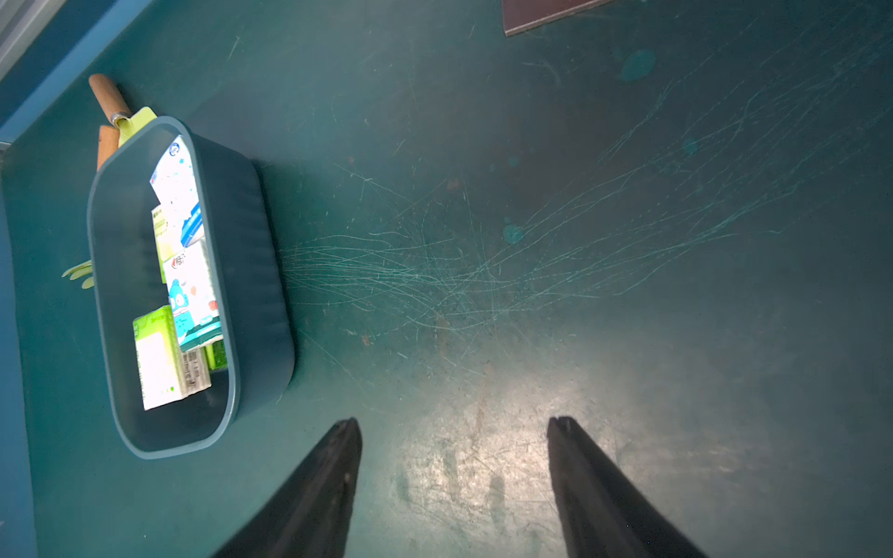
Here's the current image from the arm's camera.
Depth of the box near (256, 270) from the viewer? Answer in cm. Format: JSON
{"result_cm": 26.0}

Give the horizontal offset in the image from the fingertips to the box near (256, 270). Answer in cm. Format: JSON Positive means left.
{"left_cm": 16.0}

